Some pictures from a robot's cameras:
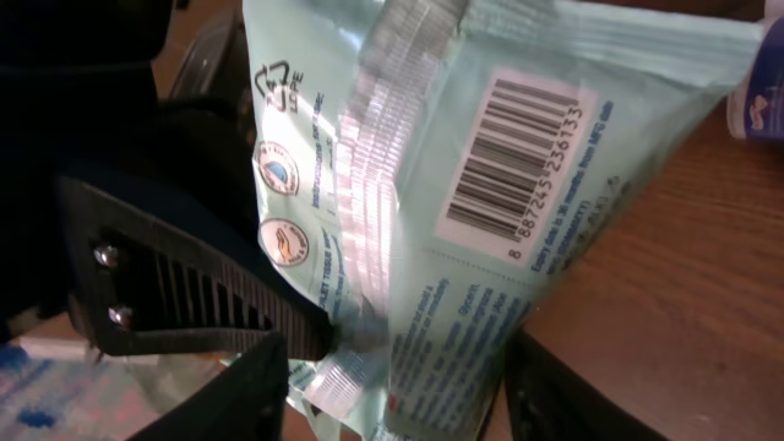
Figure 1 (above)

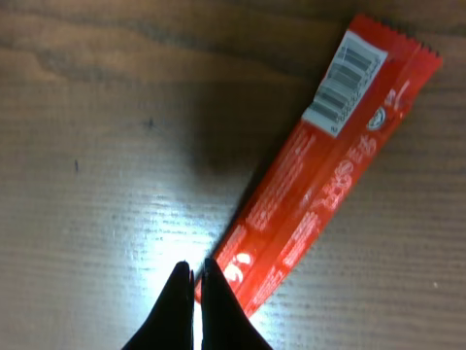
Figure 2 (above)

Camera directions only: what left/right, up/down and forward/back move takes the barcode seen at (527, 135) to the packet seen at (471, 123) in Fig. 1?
Left 9 millimetres, then up 3 millimetres, then forward 2 millimetres.

